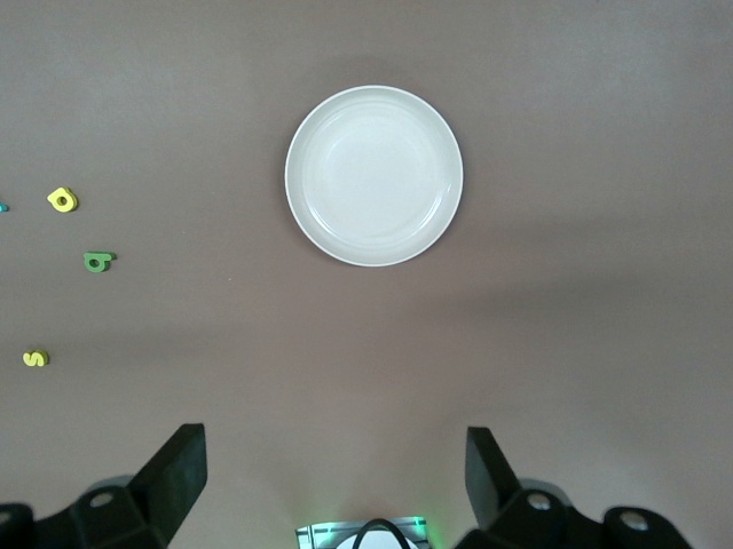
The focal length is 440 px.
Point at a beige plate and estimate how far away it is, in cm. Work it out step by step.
Position in the image: (375, 176)
Endpoints: (373, 86), (373, 267)
Apparent size = 267 - 86 = 181 px
Real size ≈ 20.0 cm
Depth = focal length × real size / apparent size = 440 × 20.0 / 181 = 48.6 cm
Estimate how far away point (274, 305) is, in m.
0.56
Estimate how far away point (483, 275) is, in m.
0.55
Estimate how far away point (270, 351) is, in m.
0.57
